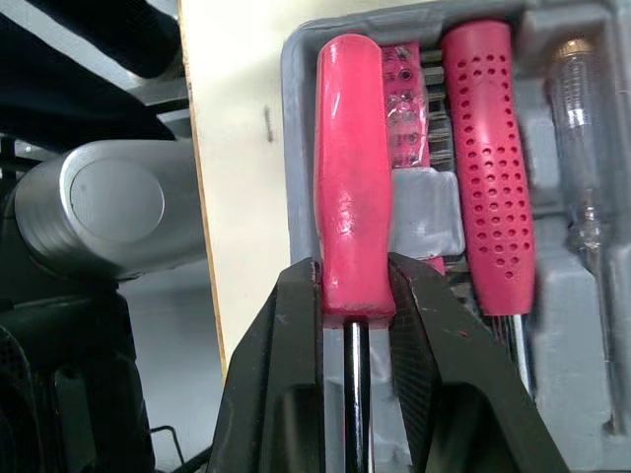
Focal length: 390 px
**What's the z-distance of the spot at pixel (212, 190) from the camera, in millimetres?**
It's 164 mm away.

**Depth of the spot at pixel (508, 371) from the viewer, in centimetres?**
The spot at pixel (508, 371) sits about 6.0 cm away.

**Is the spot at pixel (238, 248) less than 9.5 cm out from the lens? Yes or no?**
No.

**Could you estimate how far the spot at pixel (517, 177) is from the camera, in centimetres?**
The spot at pixel (517, 177) sits about 13.1 cm away.

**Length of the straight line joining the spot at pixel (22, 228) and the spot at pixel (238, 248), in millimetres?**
Around 180 mm.

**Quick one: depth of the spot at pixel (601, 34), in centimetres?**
I'd estimate 12.8 cm.

